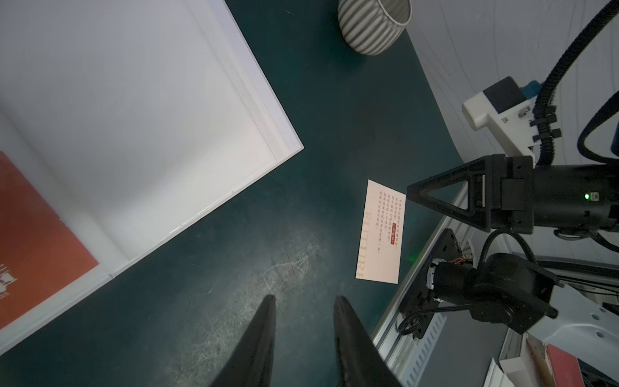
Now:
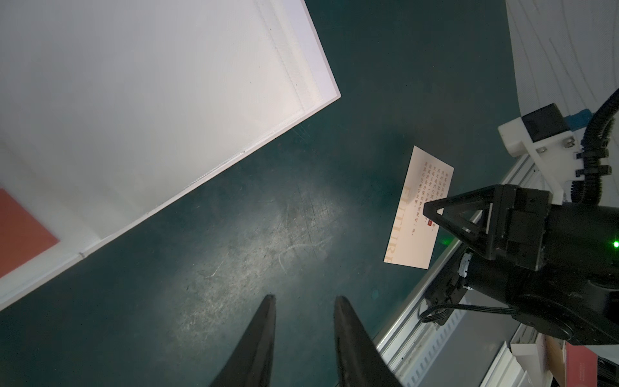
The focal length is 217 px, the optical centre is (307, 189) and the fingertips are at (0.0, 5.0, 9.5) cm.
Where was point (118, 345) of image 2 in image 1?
[132, 355]
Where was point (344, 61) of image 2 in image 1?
[303, 123]
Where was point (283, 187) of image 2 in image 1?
[264, 218]
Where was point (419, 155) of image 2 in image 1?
[374, 187]
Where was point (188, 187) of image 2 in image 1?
[191, 220]
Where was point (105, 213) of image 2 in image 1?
[130, 238]
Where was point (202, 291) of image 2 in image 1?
[201, 306]
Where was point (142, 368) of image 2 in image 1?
[150, 378]
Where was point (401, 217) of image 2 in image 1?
[366, 238]
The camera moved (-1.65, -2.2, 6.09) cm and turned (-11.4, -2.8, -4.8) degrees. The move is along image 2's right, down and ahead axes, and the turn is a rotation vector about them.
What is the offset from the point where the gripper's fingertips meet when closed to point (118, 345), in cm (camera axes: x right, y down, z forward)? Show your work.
Match in image 1: (132, 355)
Lens distortion: small
Corrected for the turn = (132, 355) rotated by (11.4, 2.8, 4.8) degrees = (157, 279)
Shift in y = 279 - 345 = -66 px
Pixels from centre = 279 - 189 = 90 px
Depth = (focal length × move down - pixels from centre × move ahead) / shift = (217 × (-2.2) - 90 × 6.09) / (-66) = (-477.4 - 548.1) / (-66) = -1025.5 / (-66) = 15.5 cm
Right of the camera ≈ -13.6 cm
Down from the camera ≈ 10.5 cm
Offset = (right, down, depth) - fingertips = (-13.6, 10.5, 15.5) - (0.0, 5.0, 9.5) = (-13.6, 5.5, 6.0) cm
Would the fingertips close on that exact spot? no
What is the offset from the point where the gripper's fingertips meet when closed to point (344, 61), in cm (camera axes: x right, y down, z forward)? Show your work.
Match in image 1: (303, 123)
Lens distortion: small
Corrected for the turn = (303, 123) rotated by (11.4, 2.8, 4.8) degrees = (322, 72)
Shift in x = 322 - 344 = -22 px
Pixels from centre = 322 - 307 = 15 px
Depth = (focal length × move right - pixels from centre × move ahead) / shift = (217 × (-1.65) - 15 × 6.09) / (-22) = (-358.05 - 91.35) / (-22) = -449.4 / (-22) = 20.4 cm
Right of the camera ≈ 3.4 cm
Down from the camera ≈ -11.3 cm
Offset = (right, down, depth) - fingertips = (3.4, -11.3, 20.4) - (0.0, 5.0, 9.5) = (3.4, -16.3, 10.9) cm
Would the fingertips close on that exact spot? no
